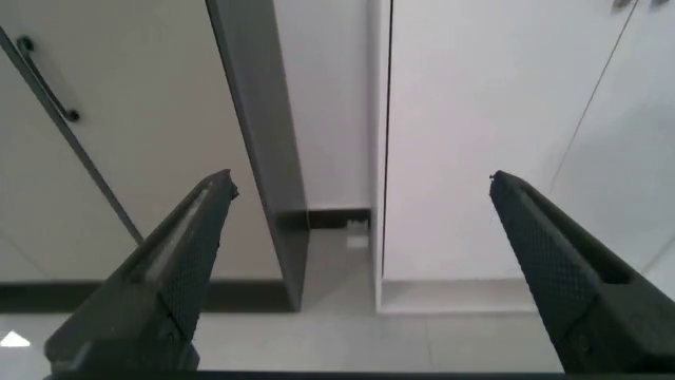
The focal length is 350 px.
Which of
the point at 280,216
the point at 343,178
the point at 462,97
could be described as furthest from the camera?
the point at 343,178

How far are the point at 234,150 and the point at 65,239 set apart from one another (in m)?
0.404

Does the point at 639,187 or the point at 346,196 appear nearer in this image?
the point at 639,187

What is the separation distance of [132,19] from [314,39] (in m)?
0.371

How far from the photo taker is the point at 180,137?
497 millimetres

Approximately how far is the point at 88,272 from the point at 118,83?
480 millimetres

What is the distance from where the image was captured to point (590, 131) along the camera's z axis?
47.6 cm

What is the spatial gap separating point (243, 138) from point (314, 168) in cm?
41.0

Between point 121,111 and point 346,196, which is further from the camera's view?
point 346,196

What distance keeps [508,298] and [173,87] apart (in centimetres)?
72.2

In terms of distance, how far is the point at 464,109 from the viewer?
1.501 feet

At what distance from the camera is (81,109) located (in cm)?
45.7

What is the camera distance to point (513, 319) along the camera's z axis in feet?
2.234

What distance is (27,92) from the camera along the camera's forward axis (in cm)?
43.8

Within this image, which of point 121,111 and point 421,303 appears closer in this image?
point 121,111

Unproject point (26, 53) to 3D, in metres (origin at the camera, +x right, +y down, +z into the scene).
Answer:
(-0.362, -0.166, 0.402)

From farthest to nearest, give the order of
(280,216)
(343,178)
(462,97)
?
(343,178) → (280,216) → (462,97)

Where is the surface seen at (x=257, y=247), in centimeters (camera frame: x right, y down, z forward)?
(-14.7, 9.9, 65.0)

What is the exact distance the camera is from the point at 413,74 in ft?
1.403

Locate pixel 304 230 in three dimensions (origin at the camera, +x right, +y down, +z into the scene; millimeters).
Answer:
(-77, 87, 839)

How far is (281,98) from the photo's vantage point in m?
0.691

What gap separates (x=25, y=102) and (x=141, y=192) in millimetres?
190

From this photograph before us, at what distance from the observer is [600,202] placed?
1.863 ft
